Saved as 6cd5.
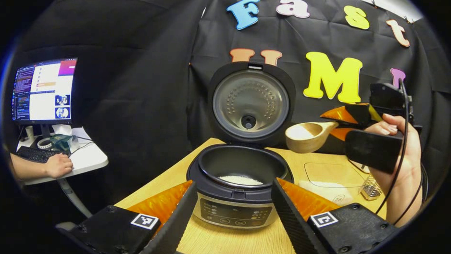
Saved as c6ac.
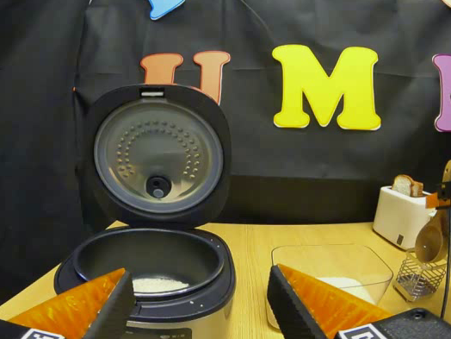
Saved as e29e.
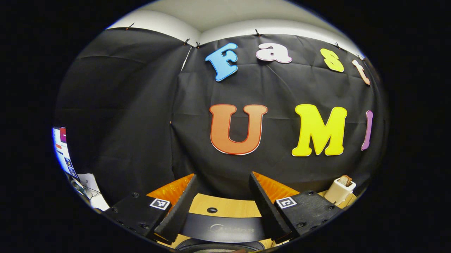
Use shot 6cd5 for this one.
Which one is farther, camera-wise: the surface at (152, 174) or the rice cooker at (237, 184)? The surface at (152, 174), it's more distant.
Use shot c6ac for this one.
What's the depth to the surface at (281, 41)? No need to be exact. It's about 0.74 m away.
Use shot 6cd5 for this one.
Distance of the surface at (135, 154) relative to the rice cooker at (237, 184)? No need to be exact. They're about 0.85 m apart.
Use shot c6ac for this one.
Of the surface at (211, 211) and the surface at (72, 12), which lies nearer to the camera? I'd say the surface at (211, 211).
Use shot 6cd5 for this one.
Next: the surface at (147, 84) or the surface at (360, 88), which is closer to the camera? That's the surface at (360, 88).
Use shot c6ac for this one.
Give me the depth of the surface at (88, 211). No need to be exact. Roughly 0.92 m from the viewpoint.
